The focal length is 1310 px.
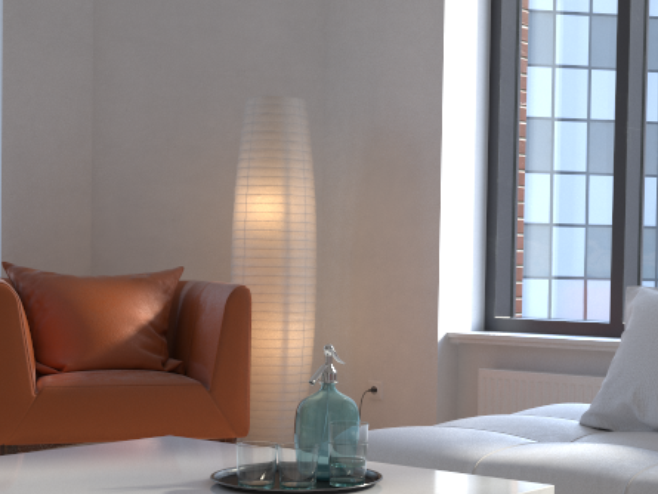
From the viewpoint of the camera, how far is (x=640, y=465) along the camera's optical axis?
9.64 feet

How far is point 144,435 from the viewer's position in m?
4.54

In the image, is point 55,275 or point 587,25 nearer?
point 55,275

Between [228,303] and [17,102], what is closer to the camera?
[228,303]

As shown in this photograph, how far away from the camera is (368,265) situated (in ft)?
18.6

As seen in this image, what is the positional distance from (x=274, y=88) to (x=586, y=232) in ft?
4.95

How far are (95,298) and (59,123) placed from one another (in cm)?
110

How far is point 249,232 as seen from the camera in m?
5.34

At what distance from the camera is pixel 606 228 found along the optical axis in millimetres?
5438

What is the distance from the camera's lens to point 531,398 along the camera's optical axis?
17.0 ft

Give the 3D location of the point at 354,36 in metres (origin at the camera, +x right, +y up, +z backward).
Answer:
(0.11, 0.91, -5.76)

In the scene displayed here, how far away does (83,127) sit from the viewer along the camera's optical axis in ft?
18.9

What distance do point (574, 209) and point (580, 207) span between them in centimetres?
3

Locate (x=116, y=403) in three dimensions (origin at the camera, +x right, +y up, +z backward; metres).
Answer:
(-0.72, -0.53, -4.50)

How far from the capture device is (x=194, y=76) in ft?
19.1

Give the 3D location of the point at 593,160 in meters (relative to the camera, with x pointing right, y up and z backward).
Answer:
(1.12, 0.37, -5.49)

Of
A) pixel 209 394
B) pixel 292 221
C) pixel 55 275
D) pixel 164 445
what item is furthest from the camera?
pixel 292 221

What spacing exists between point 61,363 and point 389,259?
1.53m

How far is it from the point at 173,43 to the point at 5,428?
2087 millimetres

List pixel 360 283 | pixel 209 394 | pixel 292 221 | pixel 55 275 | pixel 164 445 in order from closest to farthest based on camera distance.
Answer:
pixel 164 445
pixel 209 394
pixel 55 275
pixel 292 221
pixel 360 283

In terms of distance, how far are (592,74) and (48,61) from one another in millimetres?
2270

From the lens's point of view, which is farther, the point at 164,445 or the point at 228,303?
the point at 228,303

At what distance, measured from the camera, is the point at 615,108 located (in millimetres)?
5289
